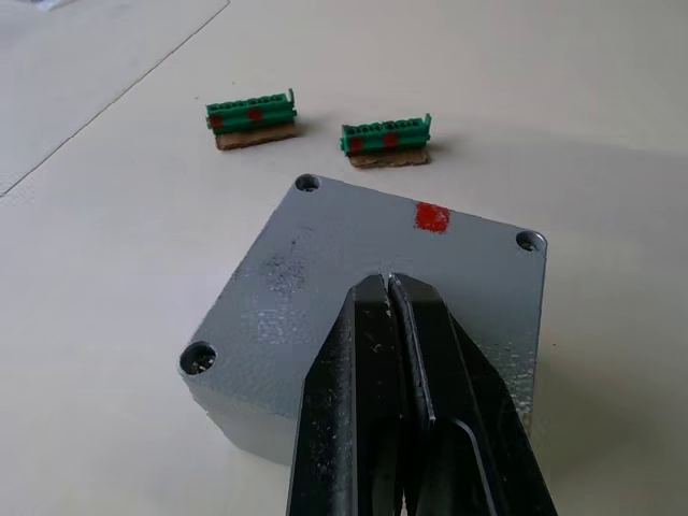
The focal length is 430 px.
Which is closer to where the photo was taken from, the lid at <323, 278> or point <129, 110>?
the lid at <323, 278>
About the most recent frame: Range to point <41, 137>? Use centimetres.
~21.7 cm
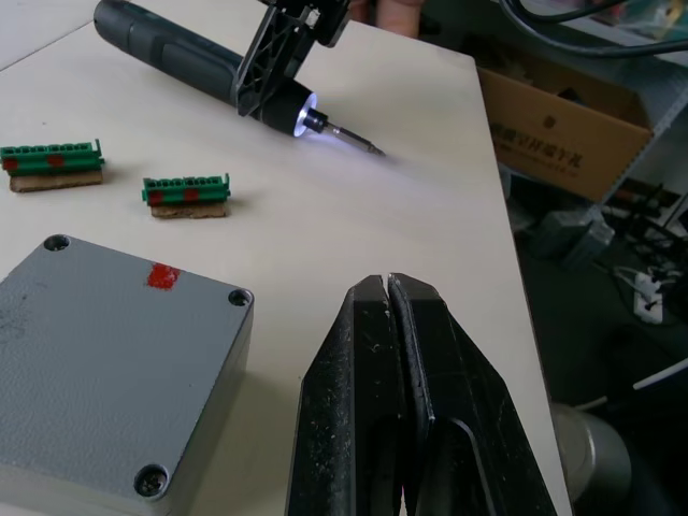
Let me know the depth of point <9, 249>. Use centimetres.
~19.4 cm
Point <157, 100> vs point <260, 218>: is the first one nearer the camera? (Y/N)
N
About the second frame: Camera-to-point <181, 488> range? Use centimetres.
~11.9 cm
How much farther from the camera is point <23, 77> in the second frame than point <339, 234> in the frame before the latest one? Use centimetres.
16.7 cm
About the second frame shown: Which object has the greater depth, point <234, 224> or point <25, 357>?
point <234, 224>
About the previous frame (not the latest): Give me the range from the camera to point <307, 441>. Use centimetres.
~5.8 cm
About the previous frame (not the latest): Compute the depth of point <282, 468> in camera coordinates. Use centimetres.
~12.6 cm
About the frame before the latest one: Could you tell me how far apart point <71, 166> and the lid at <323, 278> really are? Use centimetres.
~17.0 cm
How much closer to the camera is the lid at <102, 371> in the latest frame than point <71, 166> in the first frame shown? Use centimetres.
8.8 cm
